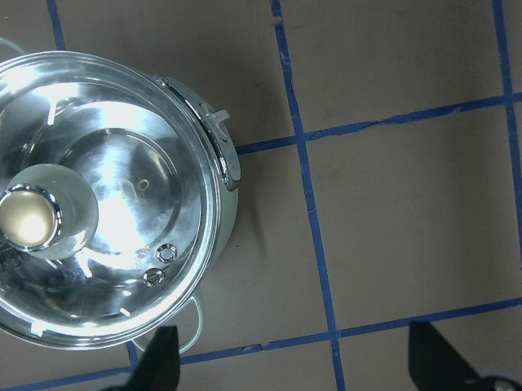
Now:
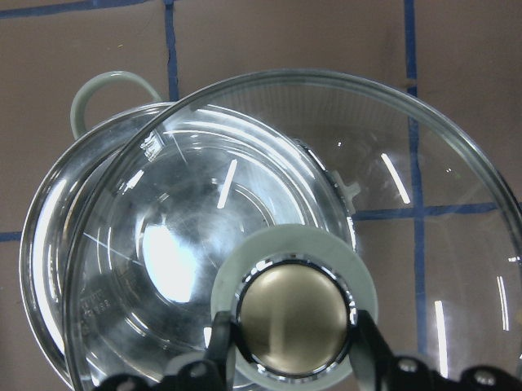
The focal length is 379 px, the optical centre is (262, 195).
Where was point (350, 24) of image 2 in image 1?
out of view
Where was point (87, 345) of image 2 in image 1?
out of view
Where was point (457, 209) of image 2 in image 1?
[334, 131]
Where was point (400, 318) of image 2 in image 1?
[297, 234]
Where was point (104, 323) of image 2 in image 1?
out of view
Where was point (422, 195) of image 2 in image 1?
[301, 122]
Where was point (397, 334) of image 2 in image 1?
[296, 249]
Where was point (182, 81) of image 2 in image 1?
[69, 45]
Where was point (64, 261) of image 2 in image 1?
out of view
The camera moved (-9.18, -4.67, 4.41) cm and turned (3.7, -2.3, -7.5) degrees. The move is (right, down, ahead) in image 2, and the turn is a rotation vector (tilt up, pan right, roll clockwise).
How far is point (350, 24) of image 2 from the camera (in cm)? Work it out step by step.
Same point in image 1: out of view, so can't triangulate
Depth by eye ≈ 37.7 cm
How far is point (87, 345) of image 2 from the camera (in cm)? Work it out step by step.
Same point in image 1: out of view, so can't triangulate
Depth by eye ≈ 20.9 cm
